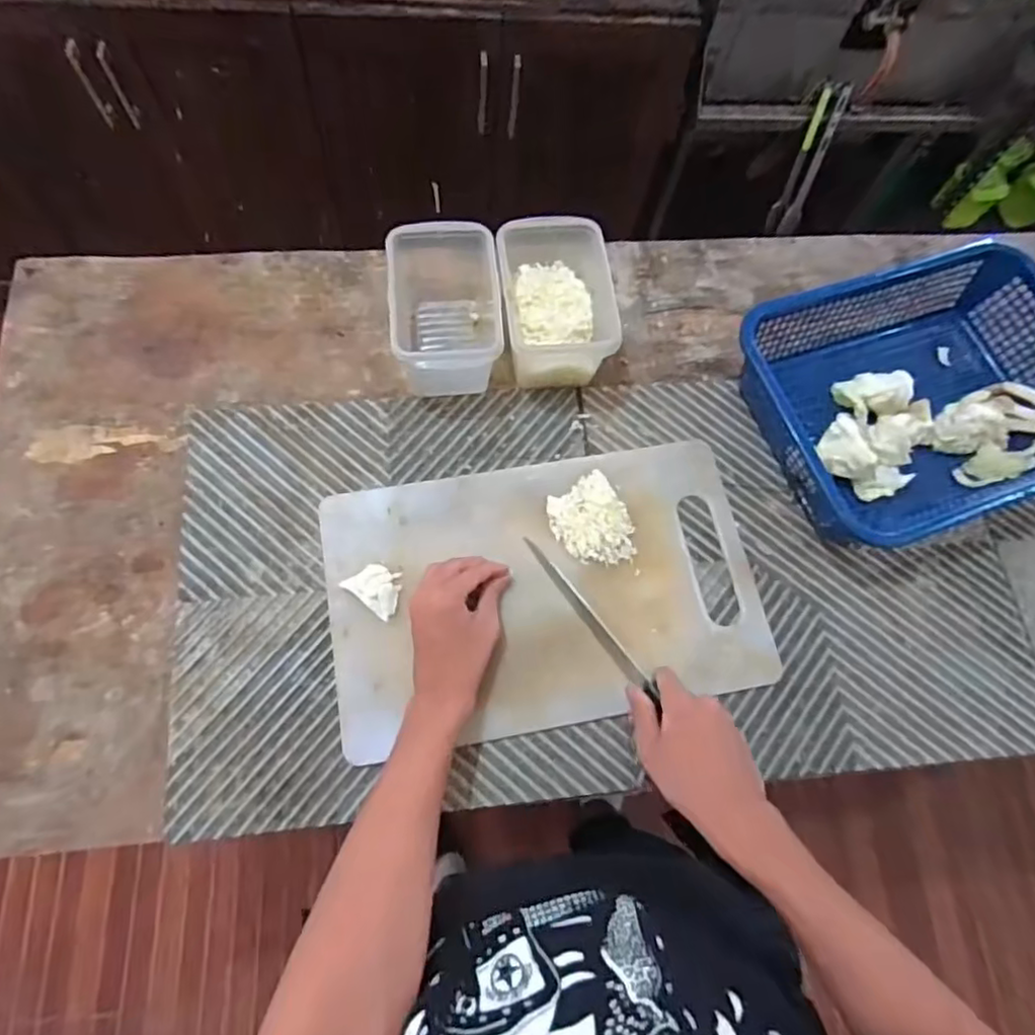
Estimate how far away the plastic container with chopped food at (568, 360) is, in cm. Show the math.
Edges: (549, 216), (572, 387)
True span ≈ 17.6 cm
Span in the image = √((572 - 549)² + (387 - 216)²) = 173 px
Focal length ≈ 640 px
Depth = focal length × true span / span in the image = 640 × 17.6 / 173 = 65.1 cm
